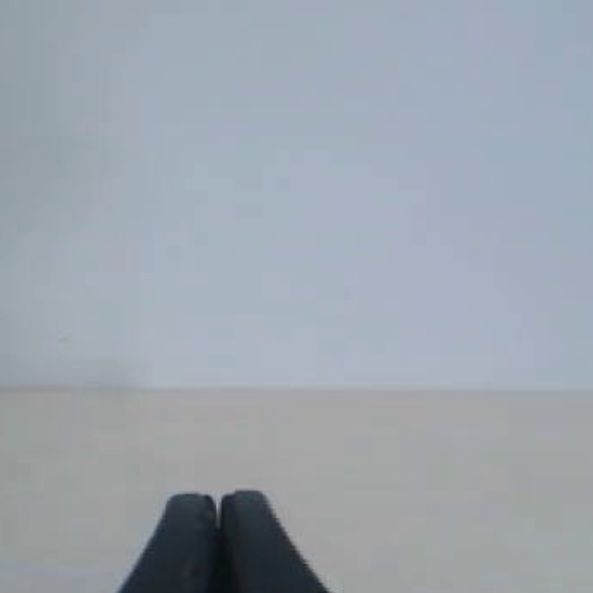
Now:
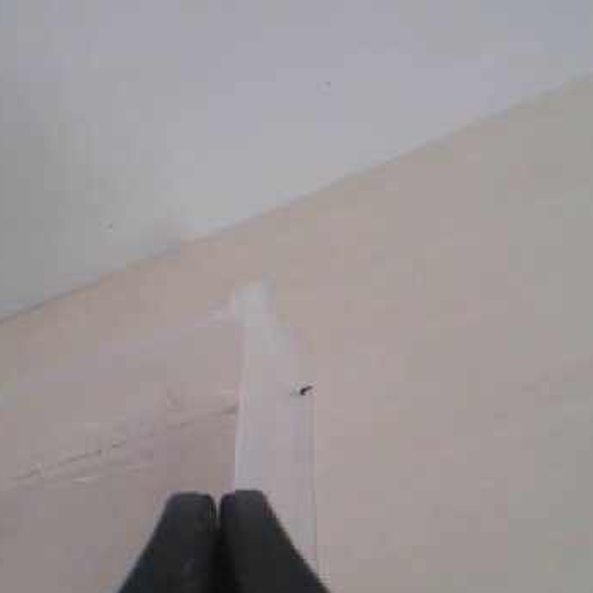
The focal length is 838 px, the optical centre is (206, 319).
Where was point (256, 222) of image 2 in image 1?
[241, 412]
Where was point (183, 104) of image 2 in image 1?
[219, 271]
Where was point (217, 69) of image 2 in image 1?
[269, 252]
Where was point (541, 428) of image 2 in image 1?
out of view
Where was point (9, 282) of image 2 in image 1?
out of view
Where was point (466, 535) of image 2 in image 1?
out of view
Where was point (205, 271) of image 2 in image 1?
[172, 452]
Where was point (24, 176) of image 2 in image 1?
[20, 271]
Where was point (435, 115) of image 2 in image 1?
[459, 380]
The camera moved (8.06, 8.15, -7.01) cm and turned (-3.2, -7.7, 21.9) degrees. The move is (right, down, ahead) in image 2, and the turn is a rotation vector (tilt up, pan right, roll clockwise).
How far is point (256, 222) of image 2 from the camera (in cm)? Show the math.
In image 1: (241, 412)
Lens distortion: small
Without the rotation = (241, 412) rotated by (3.2, 7.7, -21.9) degrees = (376, 326)
Disparity in x = 376 - 256 = 120 px
Pixels from centre = 376 - 206 = 170 px
Depth = (focal length · move right - pixels from centre · move ahead) / disparity = (838 · 8.06 - 170 · (-7.01)) / 120 = (6754.28 - (-1191.7)) / 120 = 7945.98 / 120 = 66.2 cm
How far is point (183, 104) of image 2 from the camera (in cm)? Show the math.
In image 1: (219, 271)
Lens distortion: small
Without the rotation = (219, 271) rotated by (3.2, 7.7, -21.9) degrees = (302, 201)
Disparity in x = 302 - 183 = 119 px
Pixels from centre = 302 - 206 = 96 px
Depth = (focal length · move right - pixels from centre · move ahead) / disparity = (838 · 8.06 - 96 · (-7.01)) / 119 = (6754.28 - (-672.96)) / 119 = 7427.24 / 119 = 62.4 cm
